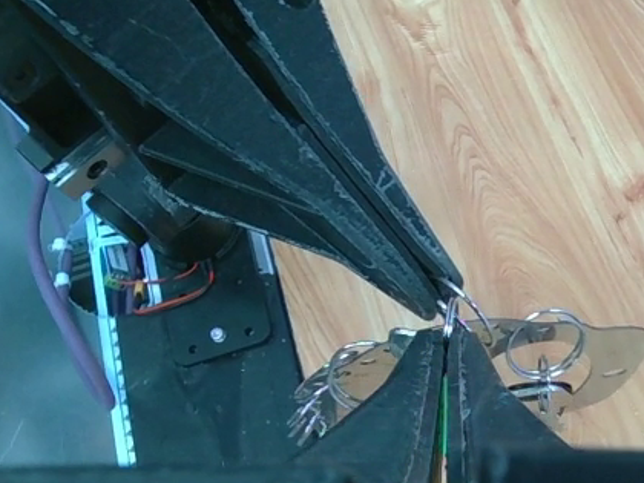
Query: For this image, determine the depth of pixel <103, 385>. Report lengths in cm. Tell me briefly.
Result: It's roughly 48.3 cm from the lens.
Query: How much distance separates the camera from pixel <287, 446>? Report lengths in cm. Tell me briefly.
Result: Approximately 44.4 cm.
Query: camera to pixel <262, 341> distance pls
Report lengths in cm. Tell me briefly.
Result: It's about 47.3 cm away.
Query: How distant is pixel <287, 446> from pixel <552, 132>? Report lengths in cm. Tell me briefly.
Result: About 31.0 cm, straight-line.
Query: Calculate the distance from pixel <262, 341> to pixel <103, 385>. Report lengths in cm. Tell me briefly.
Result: Roughly 11.3 cm.
